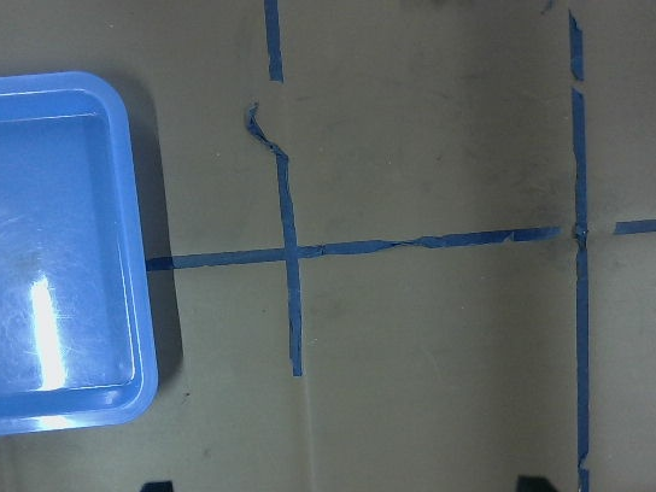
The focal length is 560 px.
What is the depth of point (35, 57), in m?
0.423
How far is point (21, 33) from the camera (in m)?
0.421
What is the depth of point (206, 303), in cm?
45.1
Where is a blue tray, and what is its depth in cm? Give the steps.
Pixel: (34, 332)
Edges: (6, 78), (36, 429)
Apparent span = √((36 - 6)² + (429 - 78)²) = 352 px
Actual span ≈ 25.7 cm
Depth = focal length · actual span / apparent span = 560 · 25.7 / 352 = 40.9 cm
